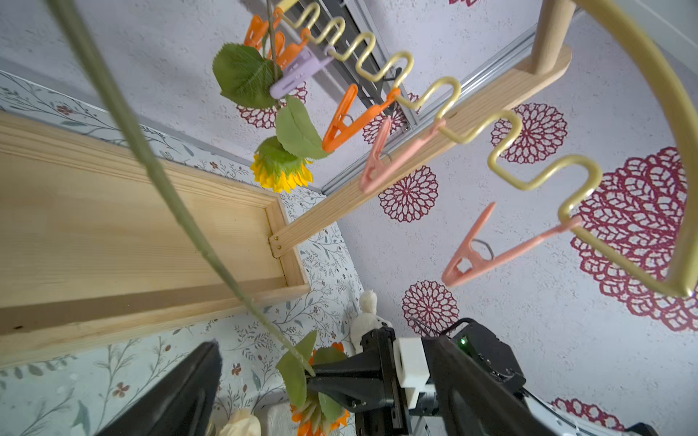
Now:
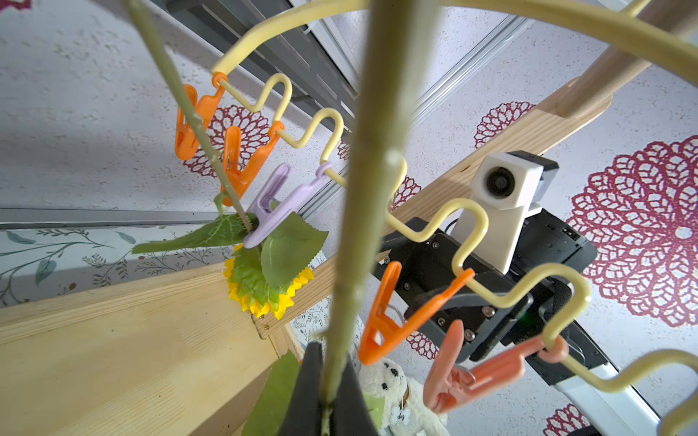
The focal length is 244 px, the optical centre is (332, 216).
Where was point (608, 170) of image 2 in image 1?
[618, 171]
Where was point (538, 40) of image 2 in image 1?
hidden
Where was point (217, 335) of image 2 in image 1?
[240, 239]
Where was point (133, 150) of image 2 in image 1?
[205, 85]
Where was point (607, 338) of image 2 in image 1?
[603, 336]
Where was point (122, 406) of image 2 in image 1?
[170, 246]
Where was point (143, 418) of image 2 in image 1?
[182, 260]
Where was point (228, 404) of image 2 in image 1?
[240, 285]
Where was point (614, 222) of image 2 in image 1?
[620, 222]
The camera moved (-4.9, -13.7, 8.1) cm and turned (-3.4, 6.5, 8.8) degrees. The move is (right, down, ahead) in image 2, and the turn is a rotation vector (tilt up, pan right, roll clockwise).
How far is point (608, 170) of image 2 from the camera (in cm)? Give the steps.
In image 1: (618, 171)
Lens distortion: small
Without the rotation = (618, 171) rotated by (3.4, -6.5, -8.8) degrees = (554, 124)
Disparity in x = 554 - 608 = -54 px
Pixels from centre = 554 - 332 = 222 px
Depth = (focal length · move right - pixels from centre · move ahead) / disparity = (244 · (-4.9) - 222 · 8.1) / (-54) = (-1195.6 - 1798.2) / (-54) = -2993.8 / (-54) = 55.4 cm
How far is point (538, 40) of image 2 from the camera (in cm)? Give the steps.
In image 1: hidden, so can't triangulate
Depth by eye ≈ 62.0 cm
